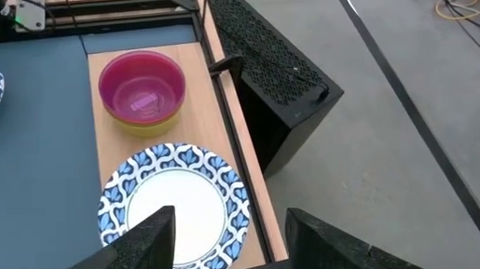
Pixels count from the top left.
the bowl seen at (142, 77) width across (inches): 4.6
